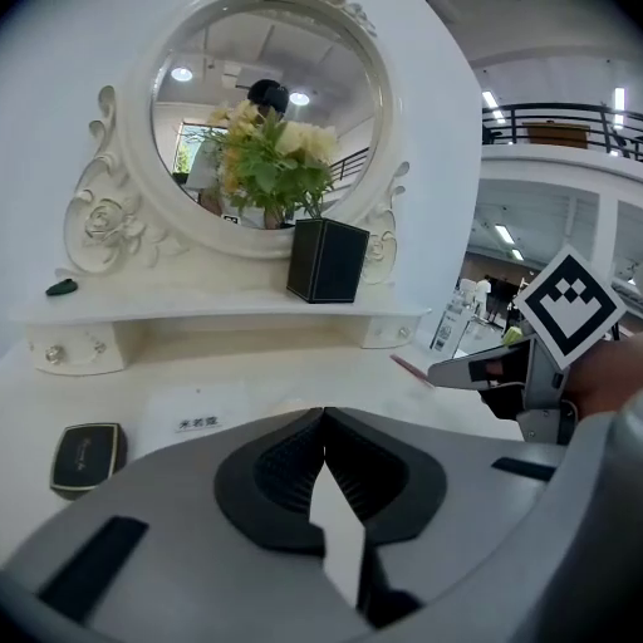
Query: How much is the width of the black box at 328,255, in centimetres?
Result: 11.0 centimetres
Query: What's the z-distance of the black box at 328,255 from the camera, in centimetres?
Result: 25.1 centimetres
